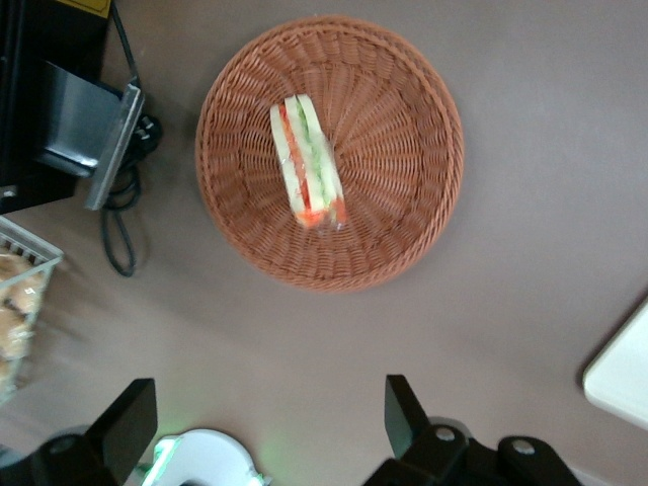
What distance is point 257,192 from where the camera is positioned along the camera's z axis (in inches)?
19.37

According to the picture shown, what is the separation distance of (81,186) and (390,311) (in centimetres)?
45.5

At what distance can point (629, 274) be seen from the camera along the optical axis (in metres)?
0.47

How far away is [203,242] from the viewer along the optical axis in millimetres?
538

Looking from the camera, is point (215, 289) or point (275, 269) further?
point (215, 289)

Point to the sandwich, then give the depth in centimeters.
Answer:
[307,163], 38.2 centimeters

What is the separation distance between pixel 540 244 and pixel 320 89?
31.9cm

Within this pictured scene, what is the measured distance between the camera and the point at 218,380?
0.61 m

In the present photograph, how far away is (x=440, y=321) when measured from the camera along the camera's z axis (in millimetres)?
523

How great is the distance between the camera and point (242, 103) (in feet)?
1.47

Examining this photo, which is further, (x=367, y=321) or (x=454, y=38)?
(x=367, y=321)

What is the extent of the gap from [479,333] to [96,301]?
0.56 meters

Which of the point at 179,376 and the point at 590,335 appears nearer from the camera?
the point at 590,335

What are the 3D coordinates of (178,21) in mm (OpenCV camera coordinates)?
(-172, -263, 453)

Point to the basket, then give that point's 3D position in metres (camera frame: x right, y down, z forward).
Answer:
(405, 91), at (0.085, -0.169, 0.423)

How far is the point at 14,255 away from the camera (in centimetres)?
55.7

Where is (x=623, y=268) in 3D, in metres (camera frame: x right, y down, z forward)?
(0.355, 0.025, 0.467)

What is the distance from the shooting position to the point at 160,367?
61.7 cm

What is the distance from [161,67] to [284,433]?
55.2 cm
